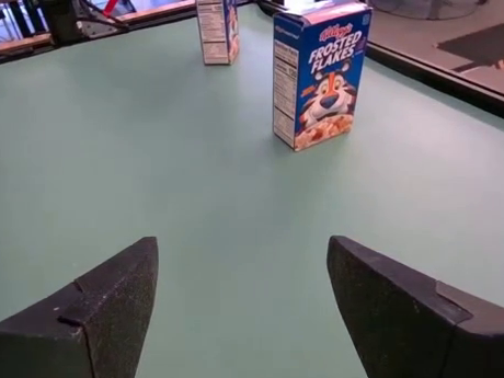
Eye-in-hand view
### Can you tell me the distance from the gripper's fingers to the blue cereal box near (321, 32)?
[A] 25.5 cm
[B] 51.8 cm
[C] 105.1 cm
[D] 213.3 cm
A

